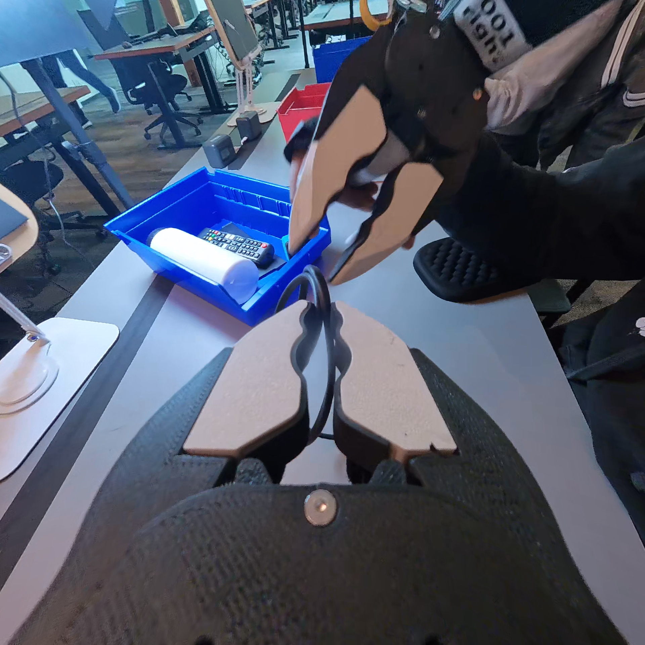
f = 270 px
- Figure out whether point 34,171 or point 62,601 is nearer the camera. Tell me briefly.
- Closer: point 62,601
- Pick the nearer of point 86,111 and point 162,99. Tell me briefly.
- Going with point 162,99.
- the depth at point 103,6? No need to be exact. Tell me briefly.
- Approximately 0.4 meters.
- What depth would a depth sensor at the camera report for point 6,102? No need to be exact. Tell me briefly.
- About 1.5 meters from the camera.
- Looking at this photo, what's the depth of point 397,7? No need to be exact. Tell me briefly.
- About 0.3 meters.
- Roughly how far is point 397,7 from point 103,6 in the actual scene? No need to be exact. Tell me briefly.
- Roughly 0.4 meters in a straight line.
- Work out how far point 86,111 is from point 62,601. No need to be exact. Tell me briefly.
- ~6.4 meters
